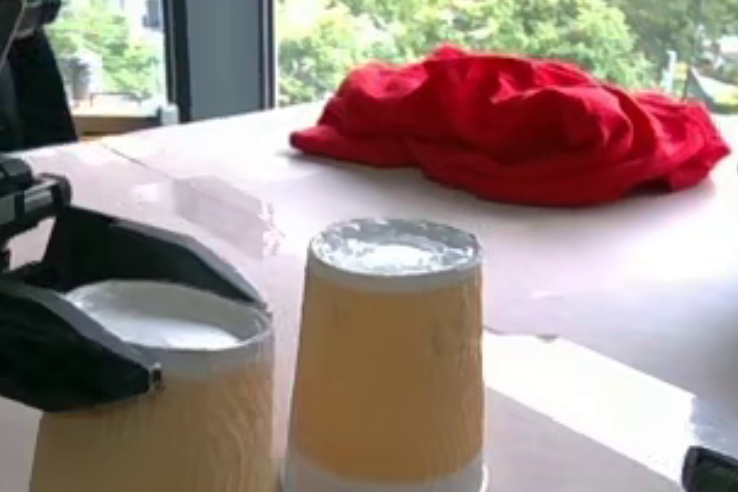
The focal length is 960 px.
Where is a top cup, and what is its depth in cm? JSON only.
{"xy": [386, 459], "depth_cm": 29.7}
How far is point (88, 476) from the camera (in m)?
0.230
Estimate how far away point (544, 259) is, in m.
0.514
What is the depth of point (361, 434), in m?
0.297
